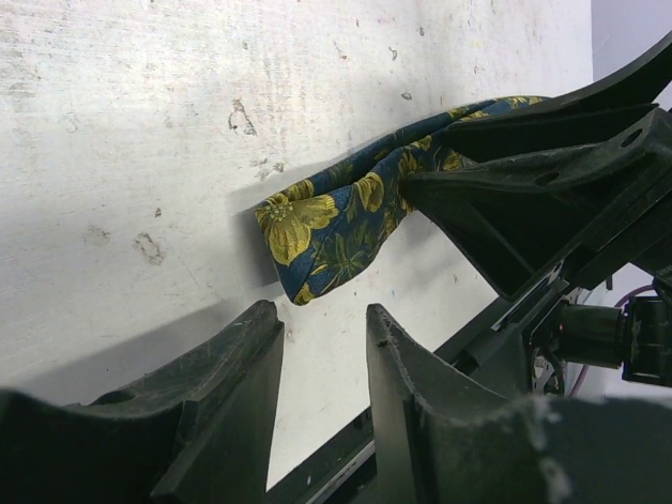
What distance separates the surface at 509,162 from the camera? Depth: 8.0 inches.
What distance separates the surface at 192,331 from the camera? Depth: 6.3 inches.
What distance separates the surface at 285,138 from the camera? Depth: 7.5 inches.
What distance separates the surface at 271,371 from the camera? Depth: 5.2 inches.
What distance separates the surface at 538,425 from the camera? Depth: 1.2 inches.
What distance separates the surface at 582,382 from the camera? Depth: 20.3 inches.
